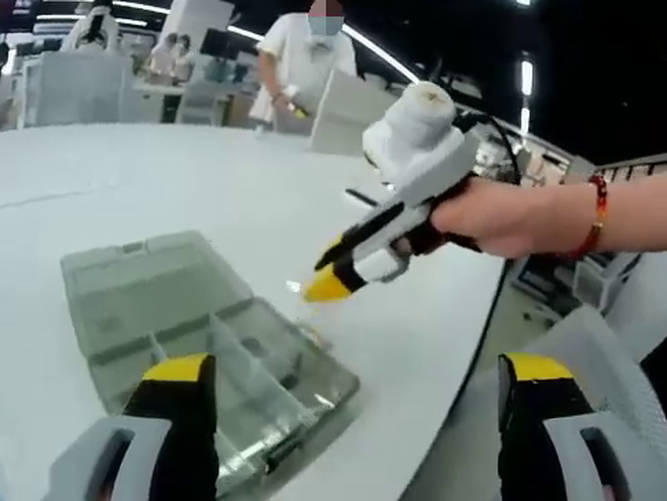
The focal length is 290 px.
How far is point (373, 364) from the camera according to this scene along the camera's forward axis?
0.28m

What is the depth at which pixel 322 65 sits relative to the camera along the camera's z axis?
4.546ft

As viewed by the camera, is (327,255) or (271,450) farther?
(327,255)

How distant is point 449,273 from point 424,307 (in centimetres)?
16.5

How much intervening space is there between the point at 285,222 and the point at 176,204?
0.636 feet

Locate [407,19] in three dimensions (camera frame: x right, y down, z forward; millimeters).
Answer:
(1033, -3366, 3200)

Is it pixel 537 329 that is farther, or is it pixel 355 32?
pixel 355 32

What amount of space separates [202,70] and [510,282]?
4284 millimetres

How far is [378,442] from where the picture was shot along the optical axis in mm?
201

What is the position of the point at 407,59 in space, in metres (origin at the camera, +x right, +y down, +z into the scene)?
(1.263, -3.340, 4.231)

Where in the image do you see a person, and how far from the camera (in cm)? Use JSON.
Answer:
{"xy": [305, 55], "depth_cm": 131.3}

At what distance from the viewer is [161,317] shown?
0.21 meters

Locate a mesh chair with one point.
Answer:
(616, 351)

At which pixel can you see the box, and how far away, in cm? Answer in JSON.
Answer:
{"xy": [197, 340], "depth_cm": 20.8}

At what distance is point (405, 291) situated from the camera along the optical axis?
1.404 ft

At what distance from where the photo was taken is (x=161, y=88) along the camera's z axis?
2.13 meters

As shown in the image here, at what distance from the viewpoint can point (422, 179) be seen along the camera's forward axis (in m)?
0.19

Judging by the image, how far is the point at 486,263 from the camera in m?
0.65

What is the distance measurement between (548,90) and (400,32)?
8.227 ft

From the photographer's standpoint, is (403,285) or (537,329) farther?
(537,329)
